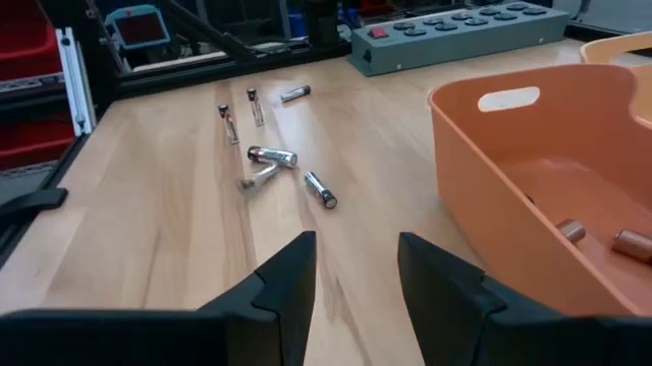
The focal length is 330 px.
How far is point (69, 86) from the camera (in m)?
0.42
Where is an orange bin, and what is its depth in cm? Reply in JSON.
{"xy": [539, 153], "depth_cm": 26.0}
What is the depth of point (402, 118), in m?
0.36
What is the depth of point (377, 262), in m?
0.21
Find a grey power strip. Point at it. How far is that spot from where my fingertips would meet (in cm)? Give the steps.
Where the fingertips would meet: at (359, 240), depth ~ 10.9 cm
Grey power strip: at (459, 29), depth ~ 47.9 cm
Forward = object depth - fingertip depth = 47.9 - 10.9 = 37.0 cm
Right of the fingertips ~ 18.3 cm
Down from the fingertips ~ -24.6 cm
Total distance = sqrt(forward**2 + right**2 + down**2) = sqrt(37.0**2 + 18.3**2 + (-24.6)**2) = 48.1 cm
